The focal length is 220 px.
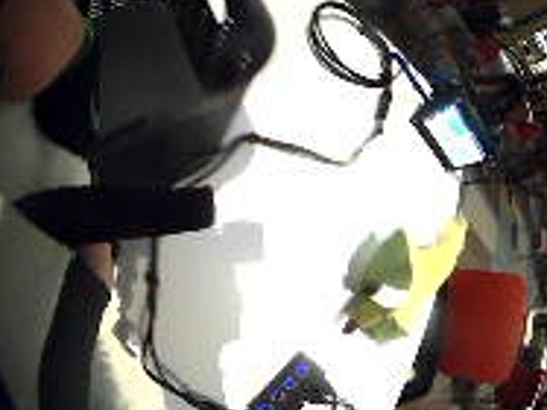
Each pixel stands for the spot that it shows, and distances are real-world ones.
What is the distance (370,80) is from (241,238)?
273mm

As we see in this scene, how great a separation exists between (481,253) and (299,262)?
2.234 metres

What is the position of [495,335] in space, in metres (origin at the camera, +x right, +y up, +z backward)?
(0.595, -0.389, -0.346)

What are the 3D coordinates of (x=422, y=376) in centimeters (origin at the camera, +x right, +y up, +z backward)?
(40.2, -52.9, -44.3)

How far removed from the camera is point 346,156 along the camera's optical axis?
256 millimetres

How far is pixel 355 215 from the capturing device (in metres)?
0.247

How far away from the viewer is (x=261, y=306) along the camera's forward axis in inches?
7.97

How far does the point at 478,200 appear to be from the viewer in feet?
5.069

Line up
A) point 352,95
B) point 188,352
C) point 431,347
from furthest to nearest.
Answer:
point 431,347 > point 352,95 > point 188,352

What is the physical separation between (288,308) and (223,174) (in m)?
0.143

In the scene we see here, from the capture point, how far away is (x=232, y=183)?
0.701ft

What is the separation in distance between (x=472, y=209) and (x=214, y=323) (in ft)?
7.400

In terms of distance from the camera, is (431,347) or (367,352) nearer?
(367,352)

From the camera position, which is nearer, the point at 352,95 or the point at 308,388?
the point at 308,388

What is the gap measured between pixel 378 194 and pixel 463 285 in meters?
0.594

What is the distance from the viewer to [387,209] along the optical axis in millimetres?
263

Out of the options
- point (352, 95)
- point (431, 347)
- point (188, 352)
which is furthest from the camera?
point (431, 347)

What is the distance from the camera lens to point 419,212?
28.1 centimetres

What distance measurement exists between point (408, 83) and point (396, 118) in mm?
118

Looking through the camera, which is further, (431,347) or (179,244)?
(431,347)

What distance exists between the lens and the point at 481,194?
62.86 inches

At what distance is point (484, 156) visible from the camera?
0.237 m

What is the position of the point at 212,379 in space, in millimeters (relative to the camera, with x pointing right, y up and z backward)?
(-70, -159, -177)
